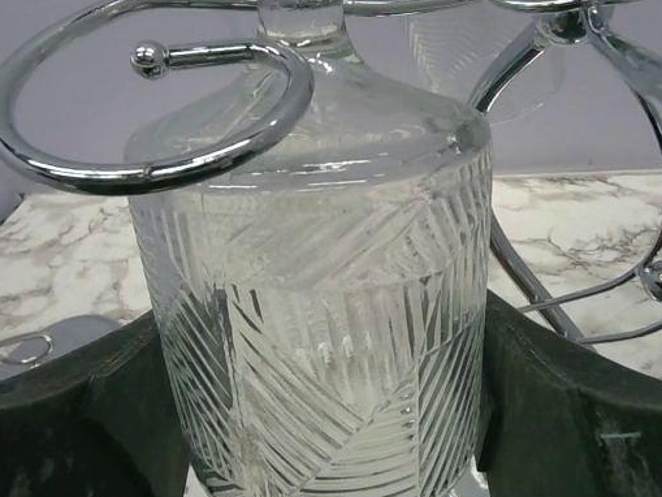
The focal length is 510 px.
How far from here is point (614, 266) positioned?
16.71 inches

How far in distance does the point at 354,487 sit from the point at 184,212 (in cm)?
6.0

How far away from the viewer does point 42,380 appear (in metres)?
0.086

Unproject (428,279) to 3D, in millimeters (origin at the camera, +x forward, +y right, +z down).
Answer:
(88, 17, 5)

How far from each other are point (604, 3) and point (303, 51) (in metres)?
0.075

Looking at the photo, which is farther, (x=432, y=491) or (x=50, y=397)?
(x=432, y=491)

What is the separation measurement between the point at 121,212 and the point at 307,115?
25.03 inches

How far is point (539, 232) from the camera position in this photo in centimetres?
47.1

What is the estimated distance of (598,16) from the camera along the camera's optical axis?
11.4 centimetres

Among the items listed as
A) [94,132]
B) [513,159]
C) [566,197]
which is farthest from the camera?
[94,132]

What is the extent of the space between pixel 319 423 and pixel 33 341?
0.509 m

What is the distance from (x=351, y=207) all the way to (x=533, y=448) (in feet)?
0.176

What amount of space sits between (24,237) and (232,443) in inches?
27.45

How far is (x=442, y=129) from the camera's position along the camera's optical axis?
85 mm

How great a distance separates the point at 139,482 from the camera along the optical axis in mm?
99

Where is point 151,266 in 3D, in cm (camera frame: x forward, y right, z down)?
(9.1, -3.1, 0.3)

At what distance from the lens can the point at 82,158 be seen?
27.73 inches

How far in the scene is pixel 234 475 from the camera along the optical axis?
3.94 inches

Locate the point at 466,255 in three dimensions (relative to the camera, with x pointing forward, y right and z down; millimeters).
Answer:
(91, 25, 1)

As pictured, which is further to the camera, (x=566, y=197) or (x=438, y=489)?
(x=566, y=197)

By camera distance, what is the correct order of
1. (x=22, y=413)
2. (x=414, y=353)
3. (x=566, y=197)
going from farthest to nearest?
(x=566, y=197), (x=414, y=353), (x=22, y=413)

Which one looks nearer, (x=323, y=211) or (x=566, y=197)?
(x=323, y=211)

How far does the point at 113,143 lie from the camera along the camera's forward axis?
66.7 cm
